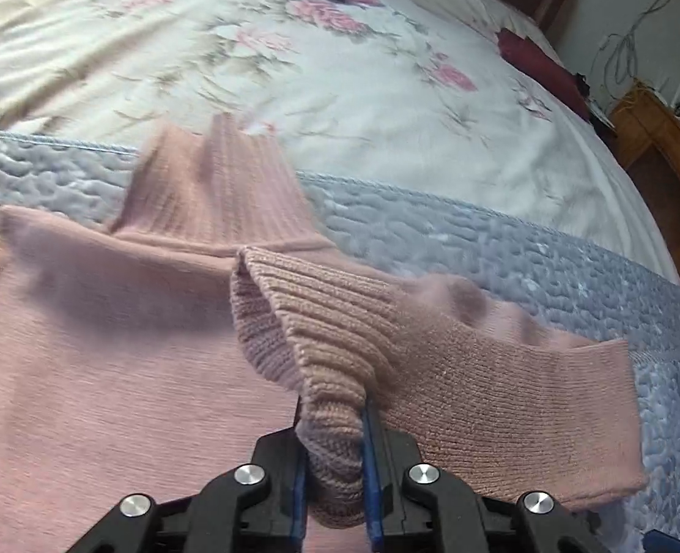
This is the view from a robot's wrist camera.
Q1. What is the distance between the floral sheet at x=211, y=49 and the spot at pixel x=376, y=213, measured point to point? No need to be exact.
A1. 31cm

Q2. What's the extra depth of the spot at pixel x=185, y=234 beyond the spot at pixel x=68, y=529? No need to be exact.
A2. 12cm

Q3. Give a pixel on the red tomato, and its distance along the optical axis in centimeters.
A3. not in the image

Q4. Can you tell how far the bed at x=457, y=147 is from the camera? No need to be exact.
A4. 44cm

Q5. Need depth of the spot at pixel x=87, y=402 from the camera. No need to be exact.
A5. 16cm

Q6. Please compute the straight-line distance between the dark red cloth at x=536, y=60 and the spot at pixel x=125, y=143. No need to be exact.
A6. 109cm

